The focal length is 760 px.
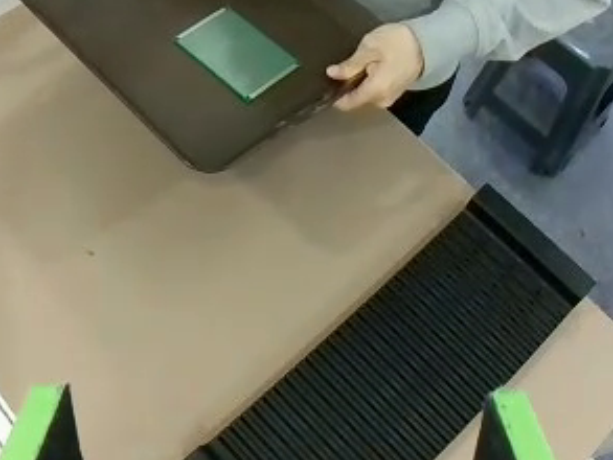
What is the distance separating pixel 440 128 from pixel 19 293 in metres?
1.397

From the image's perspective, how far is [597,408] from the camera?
0.817 meters

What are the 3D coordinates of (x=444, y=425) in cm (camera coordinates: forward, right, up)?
(78.7, 15.0, -21.2)

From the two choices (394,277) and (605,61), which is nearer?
(394,277)

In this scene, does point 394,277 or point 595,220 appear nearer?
point 394,277

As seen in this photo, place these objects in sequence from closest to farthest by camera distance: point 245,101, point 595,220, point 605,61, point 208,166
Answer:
point 208,166
point 245,101
point 605,61
point 595,220

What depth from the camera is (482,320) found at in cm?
83.4

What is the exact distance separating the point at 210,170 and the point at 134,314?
0.765 feet

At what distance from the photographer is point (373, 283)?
870mm

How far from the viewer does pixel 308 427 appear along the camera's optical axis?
780mm

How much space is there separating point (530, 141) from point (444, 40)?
1.259 m

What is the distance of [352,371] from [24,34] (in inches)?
25.52

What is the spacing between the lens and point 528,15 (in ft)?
2.598

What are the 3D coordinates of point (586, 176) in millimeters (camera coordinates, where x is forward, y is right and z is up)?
(1966, 773, 141)

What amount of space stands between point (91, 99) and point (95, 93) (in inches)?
0.44

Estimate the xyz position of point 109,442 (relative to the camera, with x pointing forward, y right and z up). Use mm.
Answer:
(780, -212, -234)

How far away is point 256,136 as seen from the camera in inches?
28.59

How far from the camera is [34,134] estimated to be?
3.035 ft

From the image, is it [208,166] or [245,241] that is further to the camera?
[245,241]

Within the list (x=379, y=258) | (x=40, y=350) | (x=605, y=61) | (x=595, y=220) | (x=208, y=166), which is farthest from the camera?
(x=595, y=220)

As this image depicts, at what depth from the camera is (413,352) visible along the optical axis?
819mm

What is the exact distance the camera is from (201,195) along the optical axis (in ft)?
2.967

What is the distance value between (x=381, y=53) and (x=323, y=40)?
89 mm
